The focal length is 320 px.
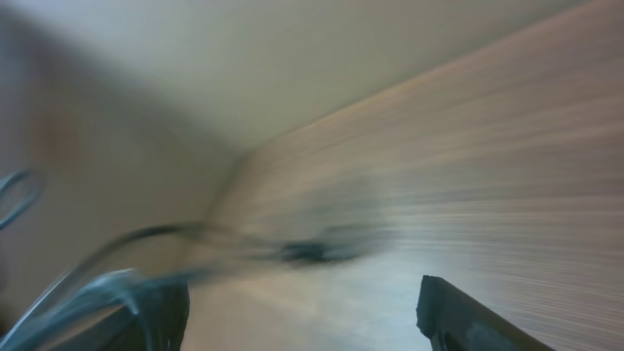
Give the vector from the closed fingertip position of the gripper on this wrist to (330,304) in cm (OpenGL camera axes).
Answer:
(2.4, -11.4, -26.6)

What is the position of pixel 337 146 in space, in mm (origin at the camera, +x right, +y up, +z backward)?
(51, 50, -562)

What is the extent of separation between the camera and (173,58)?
2.348 feet

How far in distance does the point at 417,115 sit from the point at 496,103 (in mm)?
110

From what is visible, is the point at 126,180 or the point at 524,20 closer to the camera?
the point at 524,20

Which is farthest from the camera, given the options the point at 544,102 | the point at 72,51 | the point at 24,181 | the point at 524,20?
the point at 72,51

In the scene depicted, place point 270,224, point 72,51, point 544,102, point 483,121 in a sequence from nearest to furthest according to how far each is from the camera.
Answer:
point 544,102
point 483,121
point 270,224
point 72,51

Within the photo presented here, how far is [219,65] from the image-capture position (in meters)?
0.676

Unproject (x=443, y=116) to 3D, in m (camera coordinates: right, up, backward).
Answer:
(0.167, 0.073, -0.393)

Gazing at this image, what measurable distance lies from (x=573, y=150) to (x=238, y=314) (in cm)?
47.6

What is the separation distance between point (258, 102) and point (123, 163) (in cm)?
41.7

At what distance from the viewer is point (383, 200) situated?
1.283 ft

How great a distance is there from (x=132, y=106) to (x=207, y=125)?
20.5cm

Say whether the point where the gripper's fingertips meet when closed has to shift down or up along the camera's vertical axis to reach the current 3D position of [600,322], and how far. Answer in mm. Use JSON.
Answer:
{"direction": "down", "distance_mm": 52}

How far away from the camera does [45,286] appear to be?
71.9 centimetres

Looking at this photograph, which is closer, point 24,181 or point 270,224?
point 270,224

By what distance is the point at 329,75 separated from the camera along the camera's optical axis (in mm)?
574

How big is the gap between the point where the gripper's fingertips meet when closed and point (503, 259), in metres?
0.217

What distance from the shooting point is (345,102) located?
2.032ft

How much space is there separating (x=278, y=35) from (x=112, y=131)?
0.576 meters

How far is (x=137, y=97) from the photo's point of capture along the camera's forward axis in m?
0.883

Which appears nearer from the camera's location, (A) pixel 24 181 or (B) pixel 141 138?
(A) pixel 24 181

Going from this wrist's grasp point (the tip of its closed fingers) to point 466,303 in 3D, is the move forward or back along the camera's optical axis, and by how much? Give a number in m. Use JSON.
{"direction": "back", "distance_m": 0.022}

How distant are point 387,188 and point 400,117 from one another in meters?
0.127

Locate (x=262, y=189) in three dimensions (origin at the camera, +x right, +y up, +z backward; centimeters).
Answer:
(-10.5, -3.4, -72.4)

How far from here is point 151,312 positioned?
71mm

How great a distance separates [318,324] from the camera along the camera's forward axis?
1.174 ft
